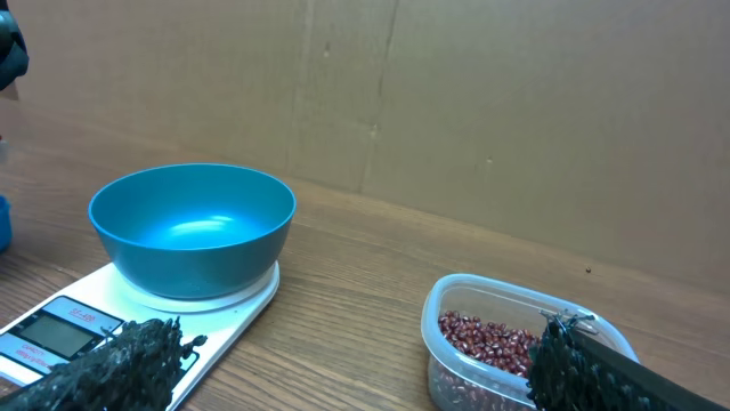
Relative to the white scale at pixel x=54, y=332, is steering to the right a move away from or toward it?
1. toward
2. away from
2. away from
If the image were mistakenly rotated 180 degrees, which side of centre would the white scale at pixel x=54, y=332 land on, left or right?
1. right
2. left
1. right
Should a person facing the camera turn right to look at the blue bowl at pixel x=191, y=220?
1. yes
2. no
1. yes
